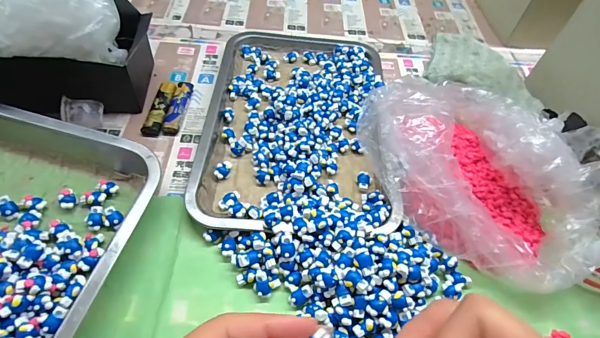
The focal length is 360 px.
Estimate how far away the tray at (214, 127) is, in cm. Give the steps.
Endpoints: (184, 202), (402, 204)
Actual size ≈ 26.2 cm
Size in pixels = √((402 − 184)² + (204 − 202)²) = 218 px
Depth = focal length × actual size / size in pixels = 360 × 26.2 / 218 = 43.3 cm
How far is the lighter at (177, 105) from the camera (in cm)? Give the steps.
Endpoints: (187, 82), (167, 135)
Actual size ≈ 6.9 cm
Size in pixels = √((187 − 167)² + (135 − 82)²) = 57 px
Depth = focal length × actual size / size in pixels = 360 × 6.9 / 57 = 43.6 cm
